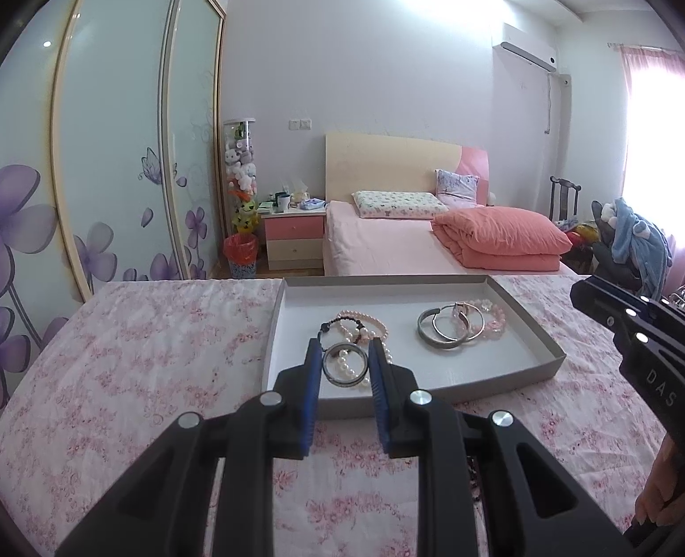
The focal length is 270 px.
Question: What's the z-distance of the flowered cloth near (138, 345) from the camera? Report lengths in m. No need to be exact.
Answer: 0.3 meters.

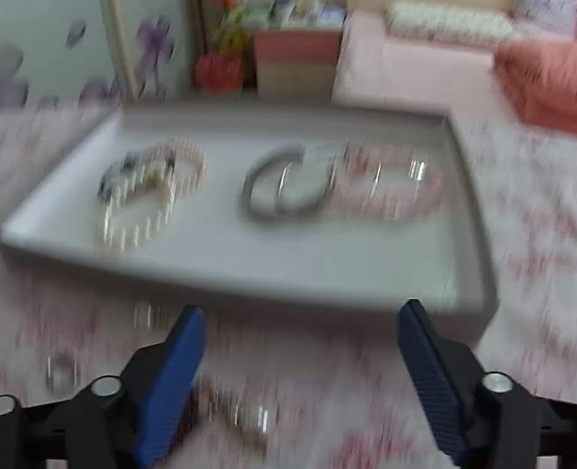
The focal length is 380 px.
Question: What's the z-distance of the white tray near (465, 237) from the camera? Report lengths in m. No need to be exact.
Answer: 0.2 meters.

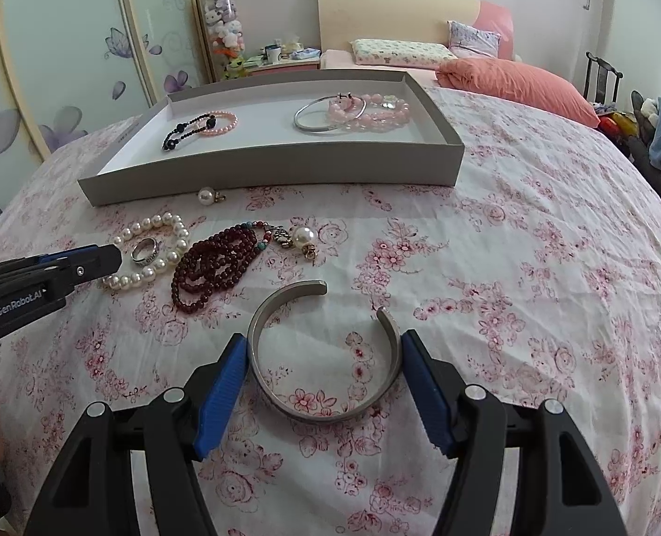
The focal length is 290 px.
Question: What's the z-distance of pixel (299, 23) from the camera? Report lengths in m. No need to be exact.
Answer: 1.5 meters.

